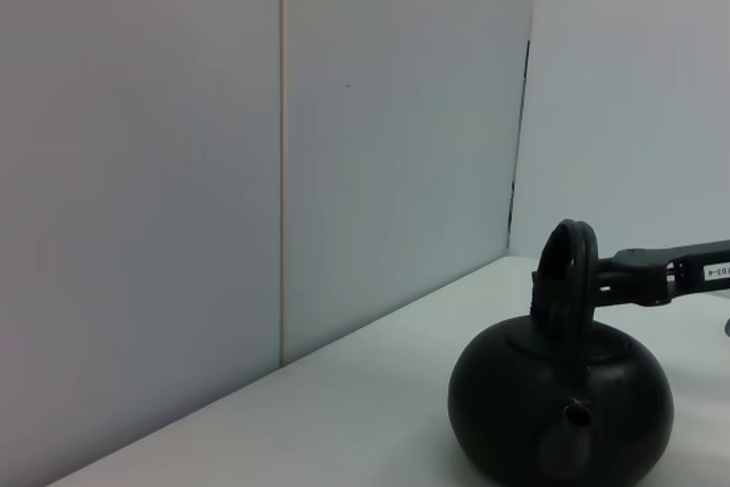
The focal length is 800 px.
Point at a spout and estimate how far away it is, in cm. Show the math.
Position in the image: (564, 447)
Edges: (543, 440), (590, 442)
Size in pixels = sqrt((590 - 543)^2 + (442 - 440)^2) = 47 px
Physical size ≈ 2.4 cm
Depth = focal length * physical size / size in pixels = 800 * 2.4 / 47 = 40.9 cm
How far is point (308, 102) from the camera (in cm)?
58.0
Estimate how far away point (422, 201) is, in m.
0.751
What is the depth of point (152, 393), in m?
0.524
